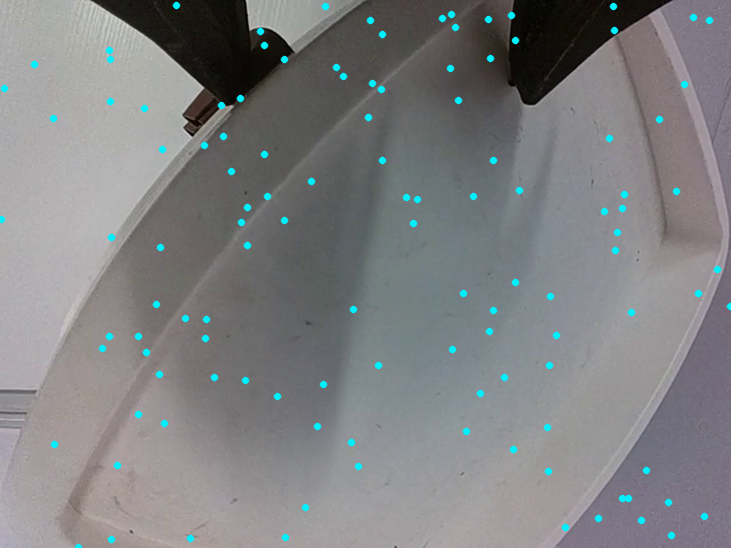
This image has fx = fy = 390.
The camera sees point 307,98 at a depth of 2.9 inches.
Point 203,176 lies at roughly 2.7 inches from the camera.
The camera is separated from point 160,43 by 2.4 inches.
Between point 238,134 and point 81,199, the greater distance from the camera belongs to point 81,199.
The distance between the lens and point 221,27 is 2.9 inches.
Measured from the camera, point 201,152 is 2.6 inches away.
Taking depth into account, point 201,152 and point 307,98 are 1.0 inches apart.
